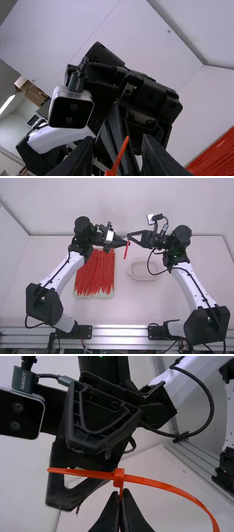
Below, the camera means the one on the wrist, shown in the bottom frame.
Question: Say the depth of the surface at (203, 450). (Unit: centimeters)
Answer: About 69.7 cm.

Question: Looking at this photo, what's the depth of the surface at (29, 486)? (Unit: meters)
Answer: About 0.637 m.

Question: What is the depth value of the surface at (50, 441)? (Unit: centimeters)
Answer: About 84.1 cm.

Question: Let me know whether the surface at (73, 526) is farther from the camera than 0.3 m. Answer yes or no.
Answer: Yes.

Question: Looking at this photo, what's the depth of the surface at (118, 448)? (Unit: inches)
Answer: About 5.7 in.

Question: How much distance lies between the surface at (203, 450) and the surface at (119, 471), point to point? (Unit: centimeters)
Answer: About 73.3 cm.

